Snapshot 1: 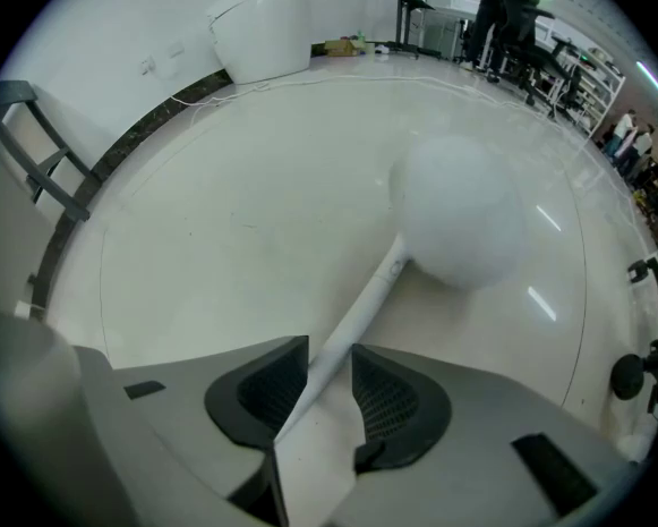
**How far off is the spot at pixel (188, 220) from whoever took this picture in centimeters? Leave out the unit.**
20.1

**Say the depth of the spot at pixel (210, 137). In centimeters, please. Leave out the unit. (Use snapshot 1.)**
31.4

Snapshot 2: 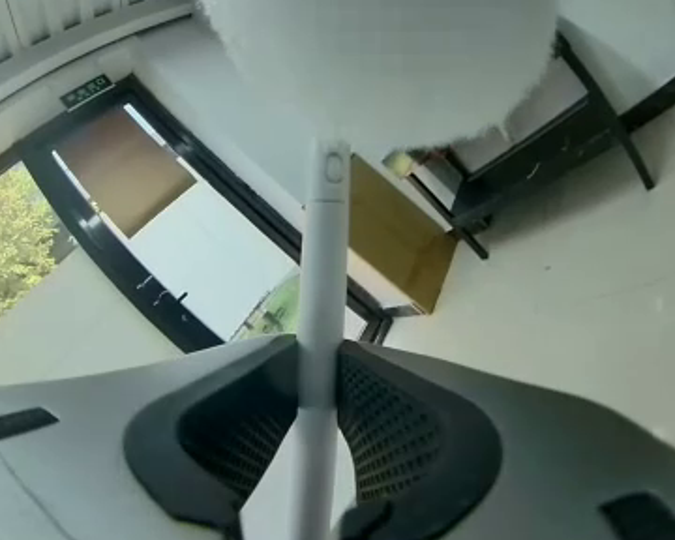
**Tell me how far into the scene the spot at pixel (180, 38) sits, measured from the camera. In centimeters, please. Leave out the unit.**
148.3

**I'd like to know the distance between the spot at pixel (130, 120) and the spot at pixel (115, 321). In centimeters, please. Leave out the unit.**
138.6

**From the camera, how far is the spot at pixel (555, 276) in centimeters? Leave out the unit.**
116.1

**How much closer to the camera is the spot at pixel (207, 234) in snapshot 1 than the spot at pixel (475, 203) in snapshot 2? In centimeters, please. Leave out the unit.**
128.2

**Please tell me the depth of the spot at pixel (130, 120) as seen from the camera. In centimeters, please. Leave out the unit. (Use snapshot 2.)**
155.5

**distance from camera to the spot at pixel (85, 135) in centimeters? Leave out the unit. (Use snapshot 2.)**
138.5

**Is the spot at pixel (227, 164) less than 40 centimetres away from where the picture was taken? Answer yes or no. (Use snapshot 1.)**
yes

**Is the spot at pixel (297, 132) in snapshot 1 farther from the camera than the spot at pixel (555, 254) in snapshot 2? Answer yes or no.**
no

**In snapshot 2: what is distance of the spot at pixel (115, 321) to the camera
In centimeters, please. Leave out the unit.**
140.9

